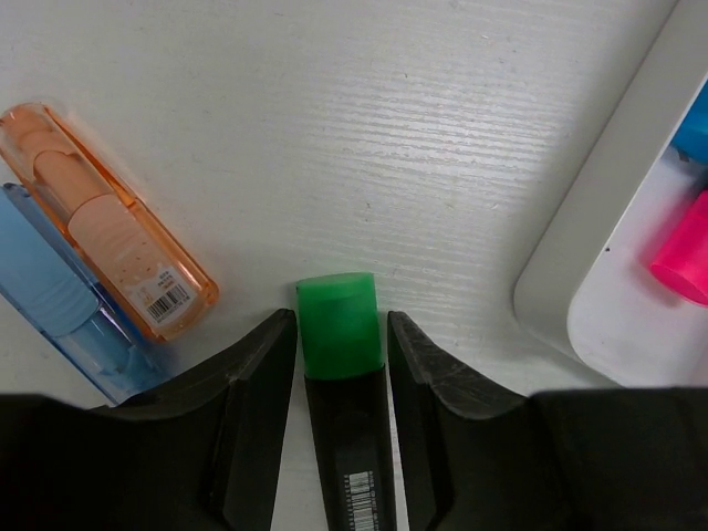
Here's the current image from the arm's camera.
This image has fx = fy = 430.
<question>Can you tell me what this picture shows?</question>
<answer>A black gripper is positioned around a black marker-like object with a green end on a white surface, with orange and blue plastic items on the left and a white tray holding pink and blue items on the right.</answer>
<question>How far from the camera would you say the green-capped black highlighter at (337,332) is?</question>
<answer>About 13.6 cm.</answer>
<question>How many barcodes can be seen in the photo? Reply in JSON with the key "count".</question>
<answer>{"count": 2}</answer>
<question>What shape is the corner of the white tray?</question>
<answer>The tray's corner is rounded.</answer>
